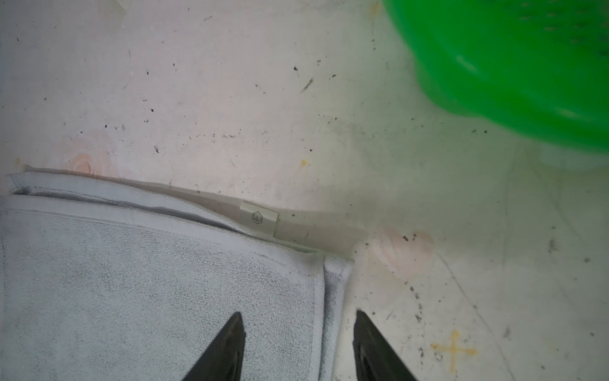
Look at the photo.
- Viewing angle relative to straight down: 11°
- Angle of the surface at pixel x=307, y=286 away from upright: 88°
